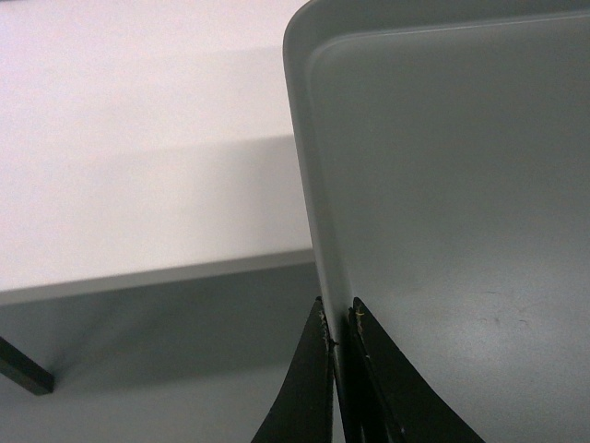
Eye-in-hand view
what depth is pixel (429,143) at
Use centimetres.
Estimated at 13.3 cm.
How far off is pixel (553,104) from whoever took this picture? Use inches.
5.5 in, roughly.
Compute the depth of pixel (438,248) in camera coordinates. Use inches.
Close to 4.4 in.
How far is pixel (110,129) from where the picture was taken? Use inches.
It's roughly 10.6 in from the lens.
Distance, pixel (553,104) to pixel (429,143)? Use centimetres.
~5.3 cm
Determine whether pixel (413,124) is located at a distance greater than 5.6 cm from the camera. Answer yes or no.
Yes
